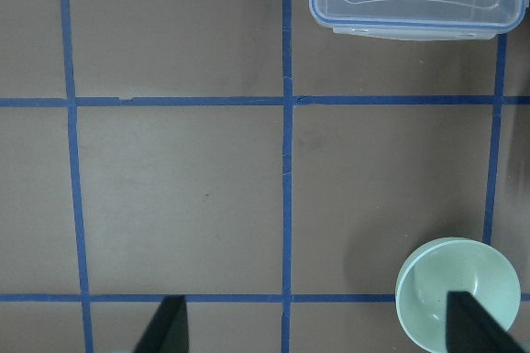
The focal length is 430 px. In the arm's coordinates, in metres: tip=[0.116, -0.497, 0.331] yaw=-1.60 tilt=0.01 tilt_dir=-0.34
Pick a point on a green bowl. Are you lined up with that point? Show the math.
Green bowl: at (447, 264)
Where the gripper would land: (294, 174)
Offset right in the picture ≈ 0.177 m
Offset up in the picture ≈ -0.111 m
Picture right, in the arm's axes = (cos(yaw), sin(yaw)) = (cos(-1.60), sin(-1.60)) = (-0.029, -1.000)
Picture up, in the arm's axes = (-sin(yaw), cos(yaw)) = (1.000, -0.029)
Move = offset right · picture right + offset up · picture up = 0.177 · (-0.029, -1.000) + (-0.111) · (1.000, -0.029) = (-0.116, -0.174) m
Target = tip + move = (0.116, -0.497) + (-0.116, -0.174) = (0.000, -0.671) m
Distance to move = √((-0.116)² + (-0.174)²) = 0.209 m
Lined up (within 0.02 m)? 0.209 ≥ 0.02, so no
